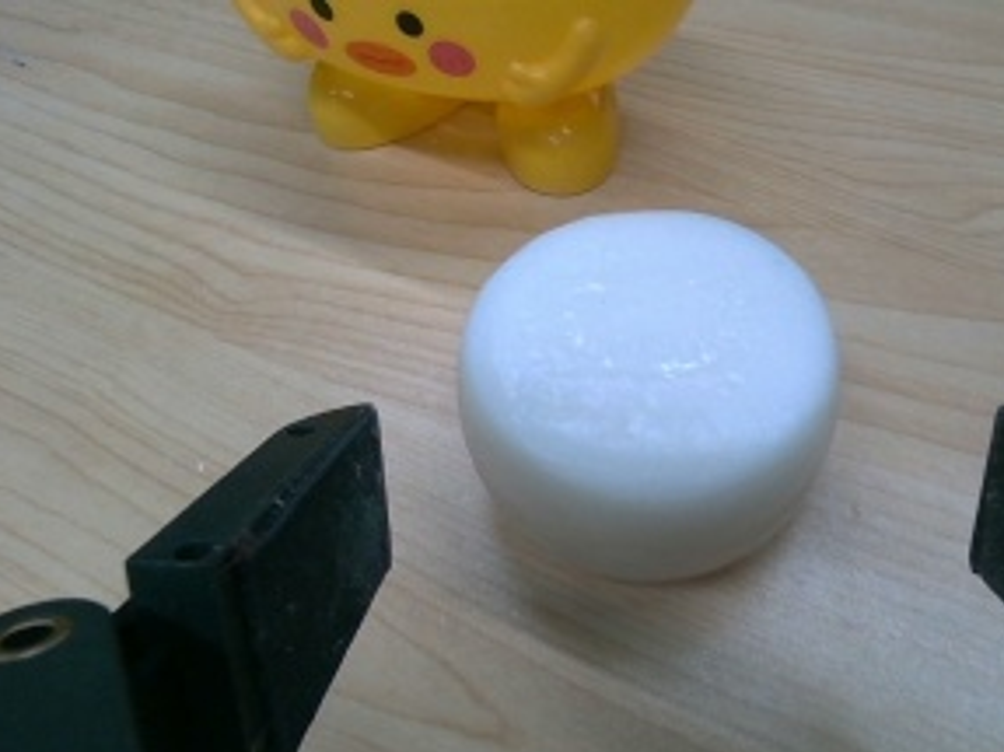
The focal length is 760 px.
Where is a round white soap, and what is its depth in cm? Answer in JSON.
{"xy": [648, 362], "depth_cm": 12.1}
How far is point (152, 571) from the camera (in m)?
0.062
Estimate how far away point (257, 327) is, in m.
0.175
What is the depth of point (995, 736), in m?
0.124
